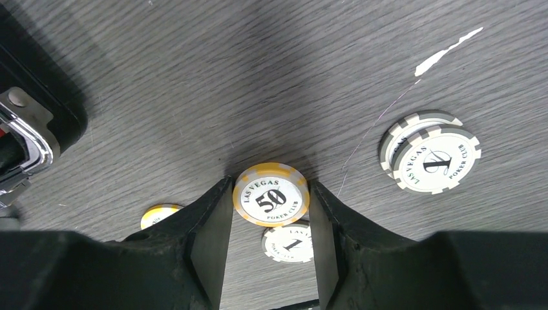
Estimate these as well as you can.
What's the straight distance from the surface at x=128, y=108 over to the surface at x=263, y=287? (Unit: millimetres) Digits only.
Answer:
156
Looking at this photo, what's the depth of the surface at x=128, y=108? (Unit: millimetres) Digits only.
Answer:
127
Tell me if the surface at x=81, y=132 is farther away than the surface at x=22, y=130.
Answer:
yes
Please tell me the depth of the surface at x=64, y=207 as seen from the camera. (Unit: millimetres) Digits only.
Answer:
165
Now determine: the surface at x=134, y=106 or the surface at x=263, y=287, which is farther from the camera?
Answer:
surface at x=263, y=287
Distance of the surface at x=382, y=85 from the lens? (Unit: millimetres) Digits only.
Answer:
118
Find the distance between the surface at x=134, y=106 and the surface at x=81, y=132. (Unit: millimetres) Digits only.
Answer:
23
